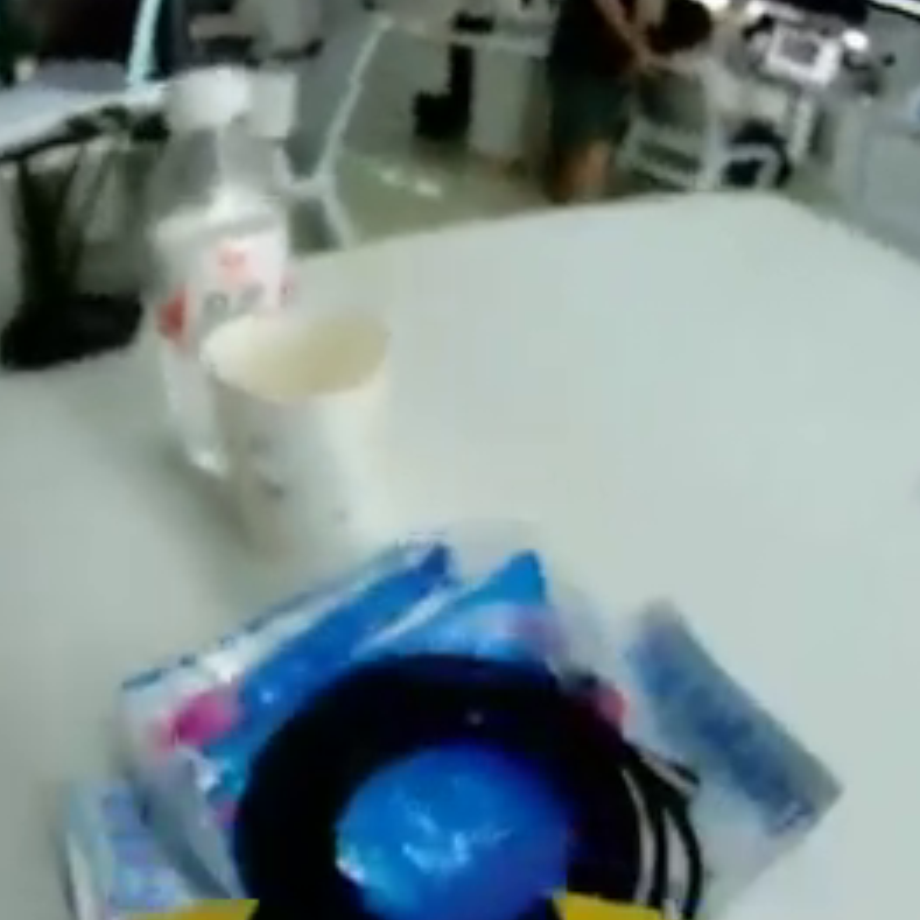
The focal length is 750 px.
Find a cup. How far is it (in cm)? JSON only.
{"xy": [299, 453], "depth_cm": 25.6}
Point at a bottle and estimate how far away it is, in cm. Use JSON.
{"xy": [215, 204], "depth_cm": 25.7}
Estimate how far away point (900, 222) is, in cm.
76.6
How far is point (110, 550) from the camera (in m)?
0.299
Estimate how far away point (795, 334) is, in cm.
48.6
